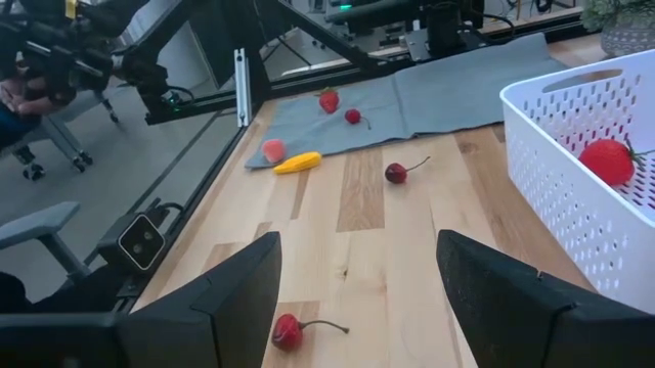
**Question:** Which one is less deep in the scene, the point at (x=410, y=165) or the point at (x=593, y=271)?
**Answer:** The point at (x=593, y=271).

**Question:** Where along the depth axis is the point at (x=235, y=318), counting from the camera?
**Answer:** About 6.7 centimetres.

**Question:** distance from the point at (x=574, y=135) to the point at (x=55, y=187)?
**Answer:** About 345.3 centimetres.

**Question:** dist the point at (x=410, y=165) to the point at (x=50, y=169)?
**Answer:** About 385.3 centimetres.

**Question:** Give me the range from the camera to the point at (x=574, y=135).
**Answer:** About 30.1 centimetres.

